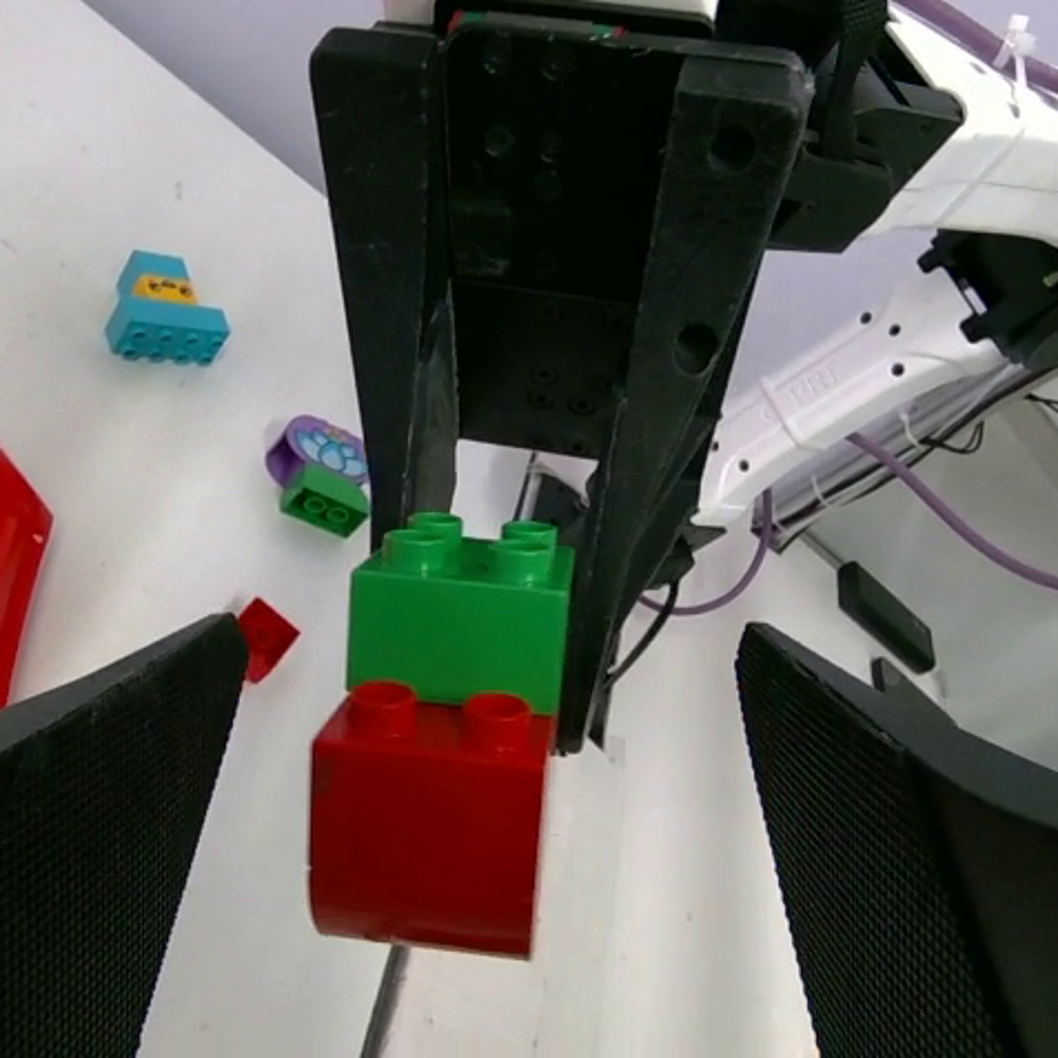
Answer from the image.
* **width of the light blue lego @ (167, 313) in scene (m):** 0.062
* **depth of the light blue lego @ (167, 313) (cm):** 51.6
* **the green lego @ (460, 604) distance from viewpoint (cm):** 12.7
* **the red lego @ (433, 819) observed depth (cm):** 11.3
